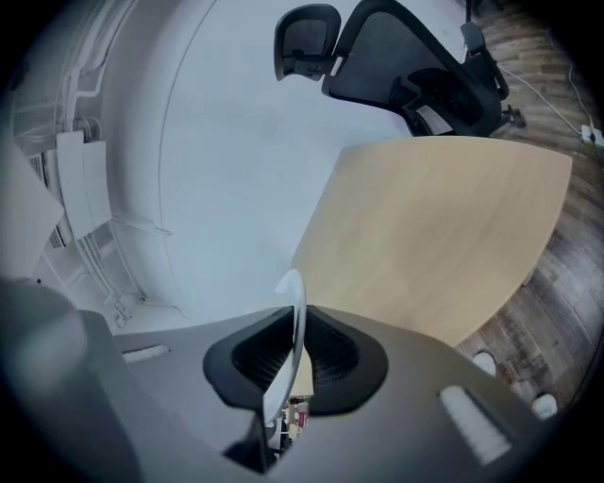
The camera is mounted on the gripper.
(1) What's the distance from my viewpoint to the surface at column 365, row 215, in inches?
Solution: 16.3
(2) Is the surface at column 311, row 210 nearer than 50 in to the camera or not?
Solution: Yep
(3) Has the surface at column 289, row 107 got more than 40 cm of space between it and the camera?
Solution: Yep
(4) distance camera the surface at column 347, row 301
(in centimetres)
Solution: 37.3
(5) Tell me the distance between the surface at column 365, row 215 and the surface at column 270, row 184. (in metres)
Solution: 0.760
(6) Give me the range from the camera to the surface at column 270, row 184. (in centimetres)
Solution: 96.6
